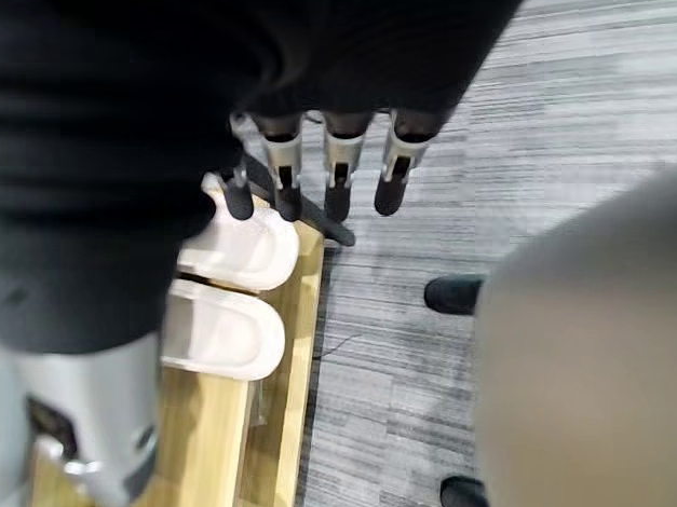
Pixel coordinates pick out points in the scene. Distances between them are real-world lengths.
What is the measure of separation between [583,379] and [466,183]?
0.532 m

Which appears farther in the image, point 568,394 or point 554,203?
point 554,203

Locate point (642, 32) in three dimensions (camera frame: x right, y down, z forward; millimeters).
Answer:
(498, -361, 589)

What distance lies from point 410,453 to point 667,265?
543 mm

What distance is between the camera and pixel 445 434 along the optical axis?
549mm

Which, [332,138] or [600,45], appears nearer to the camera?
[332,138]

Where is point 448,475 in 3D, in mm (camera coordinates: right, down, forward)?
(176, 357, 545)

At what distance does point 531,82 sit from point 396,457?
0.685m

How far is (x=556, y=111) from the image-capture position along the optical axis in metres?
0.607

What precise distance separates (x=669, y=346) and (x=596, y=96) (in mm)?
633

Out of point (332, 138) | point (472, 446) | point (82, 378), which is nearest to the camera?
point (82, 378)

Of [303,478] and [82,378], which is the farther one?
[303,478]

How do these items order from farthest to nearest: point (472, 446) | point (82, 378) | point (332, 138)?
point (472, 446), point (332, 138), point (82, 378)

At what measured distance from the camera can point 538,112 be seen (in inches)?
24.13

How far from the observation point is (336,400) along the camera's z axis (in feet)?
1.988

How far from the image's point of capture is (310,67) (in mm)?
63

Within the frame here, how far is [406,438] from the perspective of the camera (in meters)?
0.568

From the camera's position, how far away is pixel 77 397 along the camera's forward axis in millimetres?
61

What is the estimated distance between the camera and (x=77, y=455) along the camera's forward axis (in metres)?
0.070

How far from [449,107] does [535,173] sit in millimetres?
608

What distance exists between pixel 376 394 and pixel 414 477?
0.472 ft

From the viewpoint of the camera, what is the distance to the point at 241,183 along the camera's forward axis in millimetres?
152

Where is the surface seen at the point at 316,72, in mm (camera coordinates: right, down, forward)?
(-4, -34, 65)
